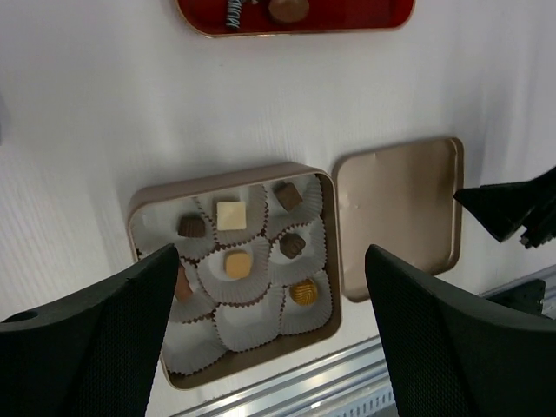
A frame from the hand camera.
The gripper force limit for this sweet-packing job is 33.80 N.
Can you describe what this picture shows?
Two dark gripper fingers reach over a pale table with a divided box of assorted sweets, a brownish lid or tray beside it, part of a red container at the top and another dark pointed object at the right.
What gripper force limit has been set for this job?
The gripper force limit is 33.80 N.
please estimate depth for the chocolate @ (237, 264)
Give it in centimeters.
34.9
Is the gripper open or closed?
It is open.
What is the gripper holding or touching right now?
The gripper does not appear to be holding anything.
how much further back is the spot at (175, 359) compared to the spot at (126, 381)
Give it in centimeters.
23.9
